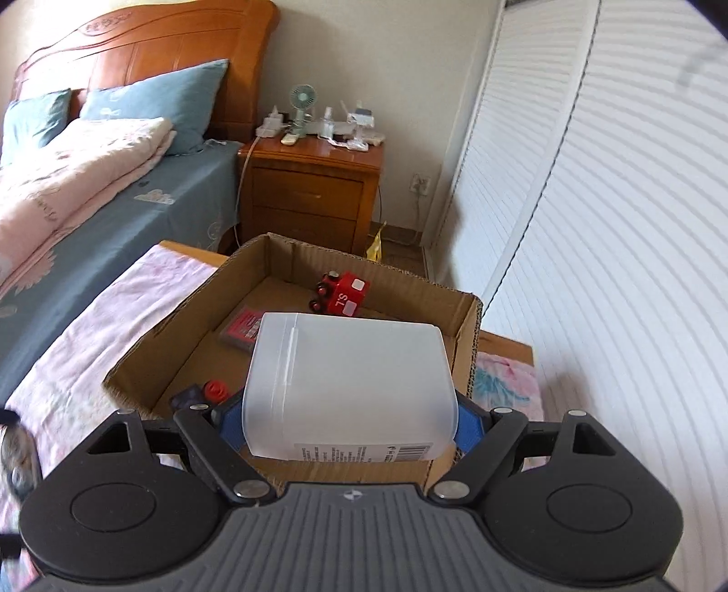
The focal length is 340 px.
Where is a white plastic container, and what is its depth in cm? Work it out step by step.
Pixel: (351, 383)
Edges: (245, 384), (455, 395)
Apparent size = √((455 − 245)² + (395 − 384)²) = 210 px
Physical size ≈ 7.4 cm
Depth = focal length × physical size / apparent size = 340 × 7.4 / 210 = 12.0 cm
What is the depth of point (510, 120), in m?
0.787
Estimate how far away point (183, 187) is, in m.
0.796
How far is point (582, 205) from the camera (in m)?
0.437
